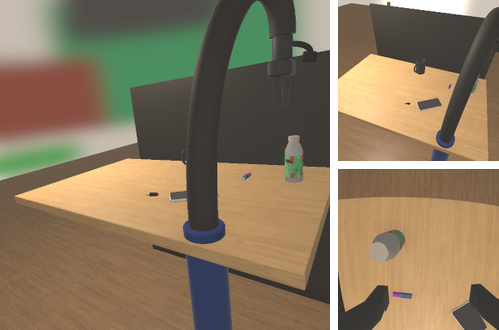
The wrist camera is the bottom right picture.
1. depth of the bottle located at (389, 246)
Around 220 mm.
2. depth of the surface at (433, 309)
Around 375 mm.
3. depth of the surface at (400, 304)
Around 374 mm.
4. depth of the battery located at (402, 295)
Around 353 mm.
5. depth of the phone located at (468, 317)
Around 372 mm.
